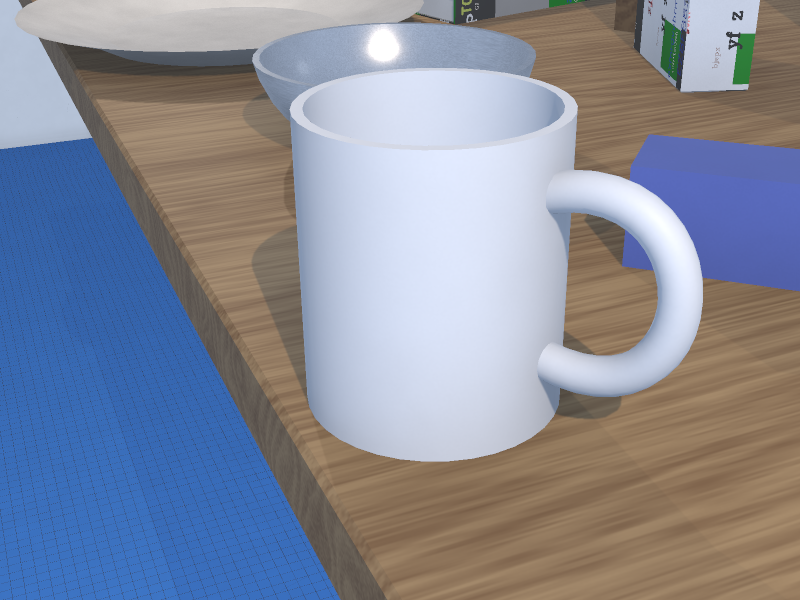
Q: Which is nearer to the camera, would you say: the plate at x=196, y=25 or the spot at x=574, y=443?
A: That would be the spot at x=574, y=443.
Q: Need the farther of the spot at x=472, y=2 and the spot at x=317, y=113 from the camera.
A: The spot at x=472, y=2 sits farther back.
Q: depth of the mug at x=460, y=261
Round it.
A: I'd estimate 24 centimeters.
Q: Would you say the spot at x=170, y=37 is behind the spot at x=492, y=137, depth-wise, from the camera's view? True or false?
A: true
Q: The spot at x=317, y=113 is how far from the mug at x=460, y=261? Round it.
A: Roughly 6 centimeters.
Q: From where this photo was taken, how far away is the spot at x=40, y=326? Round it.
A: The depth is 230 centimeters.
